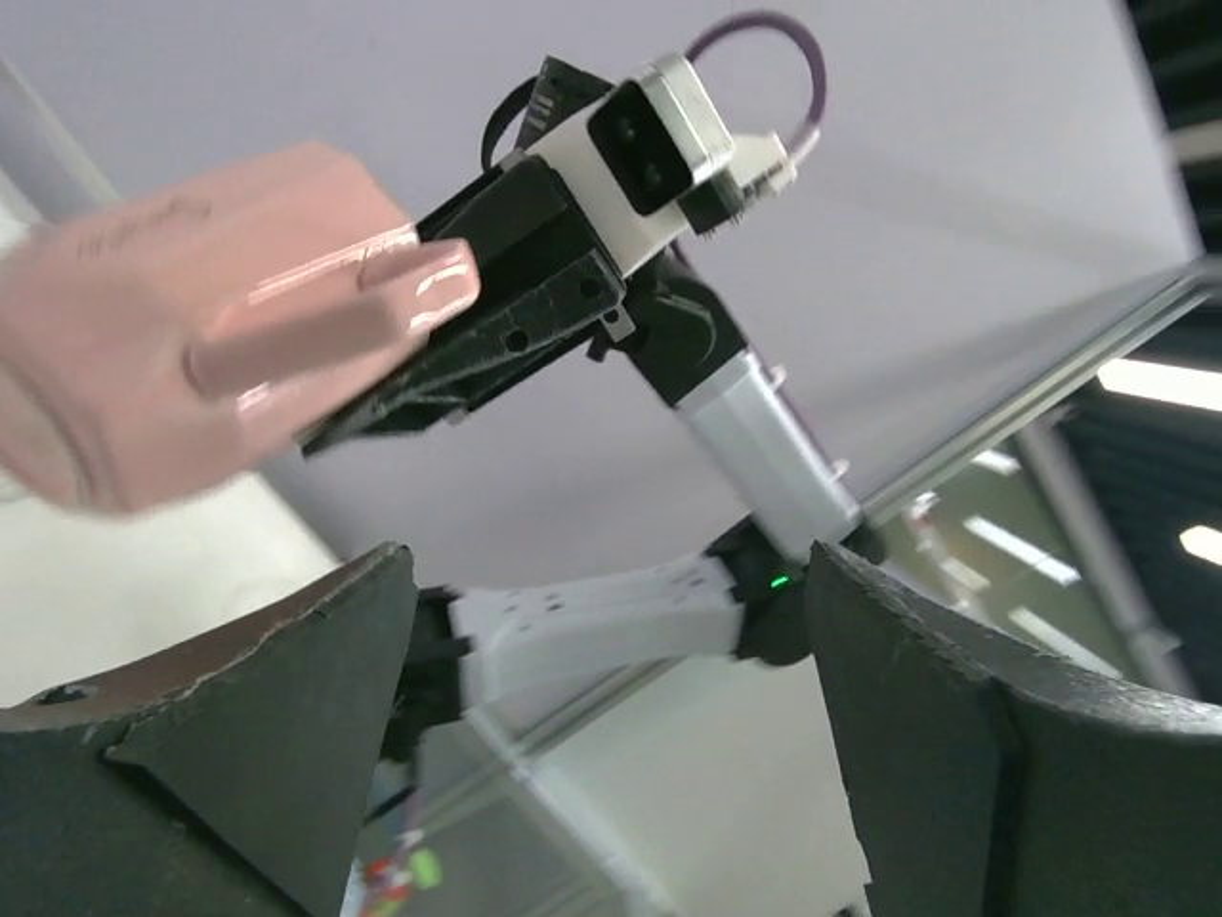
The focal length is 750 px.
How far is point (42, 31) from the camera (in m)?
0.639
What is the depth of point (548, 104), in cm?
32.9
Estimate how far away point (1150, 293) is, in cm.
79.8
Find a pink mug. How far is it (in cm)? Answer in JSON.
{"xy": [193, 323], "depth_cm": 17.7}
